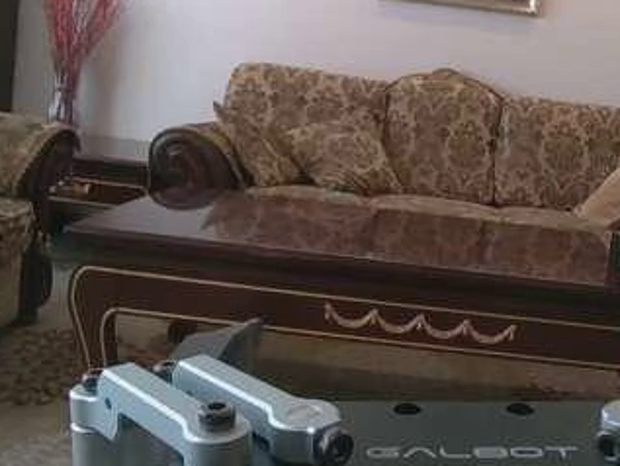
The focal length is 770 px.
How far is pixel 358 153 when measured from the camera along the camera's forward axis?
3.336 meters

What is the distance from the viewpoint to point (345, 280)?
1828 millimetres

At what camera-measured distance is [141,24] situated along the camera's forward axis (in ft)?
12.744

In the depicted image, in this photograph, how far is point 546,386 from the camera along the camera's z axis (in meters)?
2.513

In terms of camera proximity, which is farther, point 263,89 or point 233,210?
point 263,89

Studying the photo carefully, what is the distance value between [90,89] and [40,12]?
454 millimetres

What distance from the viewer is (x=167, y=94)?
3.934 metres

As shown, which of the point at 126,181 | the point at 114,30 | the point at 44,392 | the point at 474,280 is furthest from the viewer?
the point at 114,30

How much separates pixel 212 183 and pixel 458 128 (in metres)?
1.180

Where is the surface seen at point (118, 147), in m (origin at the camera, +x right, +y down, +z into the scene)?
(-0.832, -0.381, 3.471)

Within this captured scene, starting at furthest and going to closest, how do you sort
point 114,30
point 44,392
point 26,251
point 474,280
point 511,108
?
point 114,30 > point 511,108 > point 26,251 > point 44,392 > point 474,280

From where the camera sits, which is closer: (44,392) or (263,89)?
(44,392)

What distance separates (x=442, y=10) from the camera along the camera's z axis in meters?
3.677

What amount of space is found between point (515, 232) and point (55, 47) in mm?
2487

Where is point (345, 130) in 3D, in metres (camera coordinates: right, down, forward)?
(0.159, -0.459, 3.394)

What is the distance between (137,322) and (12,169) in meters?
0.662

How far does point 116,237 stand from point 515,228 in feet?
4.056

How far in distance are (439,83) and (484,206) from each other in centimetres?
62.6

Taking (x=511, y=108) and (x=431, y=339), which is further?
(x=511, y=108)

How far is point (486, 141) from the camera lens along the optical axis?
11.382ft

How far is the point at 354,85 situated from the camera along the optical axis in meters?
3.522

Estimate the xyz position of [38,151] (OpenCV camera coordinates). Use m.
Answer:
(-0.848, -0.262, 2.517)

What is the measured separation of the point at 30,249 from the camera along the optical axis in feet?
8.432
